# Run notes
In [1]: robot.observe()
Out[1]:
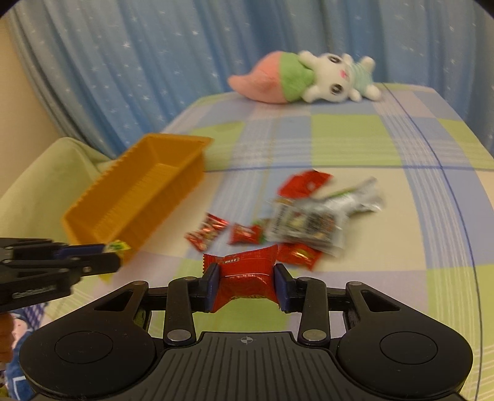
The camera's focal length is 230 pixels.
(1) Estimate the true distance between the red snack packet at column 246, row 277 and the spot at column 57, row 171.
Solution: 1283 mm.
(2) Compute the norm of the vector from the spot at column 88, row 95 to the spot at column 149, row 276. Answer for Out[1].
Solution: 1216 mm.
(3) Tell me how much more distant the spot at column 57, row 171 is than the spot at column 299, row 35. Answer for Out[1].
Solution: 393 mm.
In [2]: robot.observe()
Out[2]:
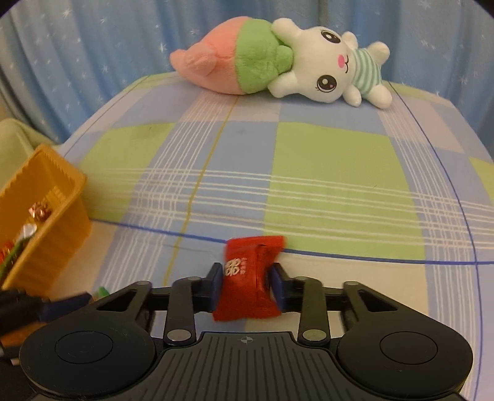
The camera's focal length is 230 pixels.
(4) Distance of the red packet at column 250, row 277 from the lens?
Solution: 130 mm.
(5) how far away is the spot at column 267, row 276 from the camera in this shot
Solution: 135 mm.
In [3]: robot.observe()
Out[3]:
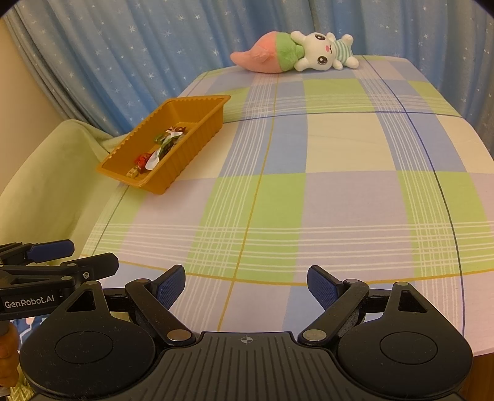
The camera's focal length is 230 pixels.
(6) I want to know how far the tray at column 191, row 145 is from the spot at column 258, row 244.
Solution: 242 mm.
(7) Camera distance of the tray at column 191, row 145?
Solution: 420 mm.
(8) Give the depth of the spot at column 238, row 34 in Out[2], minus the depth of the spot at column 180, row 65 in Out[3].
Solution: -600 mm.
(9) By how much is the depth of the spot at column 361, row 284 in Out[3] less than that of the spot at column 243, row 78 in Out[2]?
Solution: 193 mm.
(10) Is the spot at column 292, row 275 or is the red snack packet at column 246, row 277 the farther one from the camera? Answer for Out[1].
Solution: The spot at column 292, row 275.
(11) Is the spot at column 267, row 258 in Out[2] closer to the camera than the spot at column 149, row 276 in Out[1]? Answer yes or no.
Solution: Yes.
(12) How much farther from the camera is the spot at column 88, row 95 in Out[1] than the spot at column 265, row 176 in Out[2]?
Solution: 692 mm.
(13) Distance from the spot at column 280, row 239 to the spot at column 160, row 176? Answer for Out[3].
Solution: 233 mm.
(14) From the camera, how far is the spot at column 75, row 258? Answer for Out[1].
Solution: 151 mm.
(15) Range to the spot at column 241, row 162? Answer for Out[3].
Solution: 404 mm.
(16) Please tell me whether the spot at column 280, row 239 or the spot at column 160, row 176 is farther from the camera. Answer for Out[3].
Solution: The spot at column 160, row 176.
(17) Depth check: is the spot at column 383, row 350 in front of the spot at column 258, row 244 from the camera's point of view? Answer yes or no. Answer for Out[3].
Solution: Yes.
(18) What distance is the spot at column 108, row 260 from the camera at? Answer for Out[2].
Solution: 193 mm.
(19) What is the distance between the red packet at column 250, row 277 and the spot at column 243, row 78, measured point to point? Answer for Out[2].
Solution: 269 mm.
